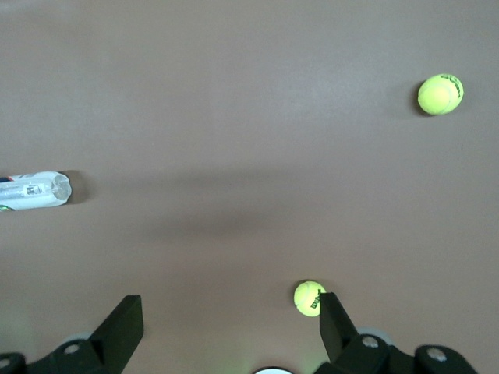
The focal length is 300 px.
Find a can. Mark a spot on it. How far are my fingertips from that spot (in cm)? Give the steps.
Where the fingertips would meet: pixel (231, 298), depth ≈ 16.4 cm
Can: pixel (32, 191), depth ≈ 58.1 cm
Ahead = object depth − fingertip depth = 58.1 − 16.4 = 41.7 cm
Right of the fingertips ≈ -41.5 cm
Down from the fingertips ≈ -5.4 cm
Total distance = √(ahead² + right² + down²) = √(41.7² + (-41.5)² + (-5.4)²) = 59.1 cm
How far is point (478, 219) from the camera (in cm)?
58.4
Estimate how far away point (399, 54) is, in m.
0.535
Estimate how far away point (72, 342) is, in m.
0.105
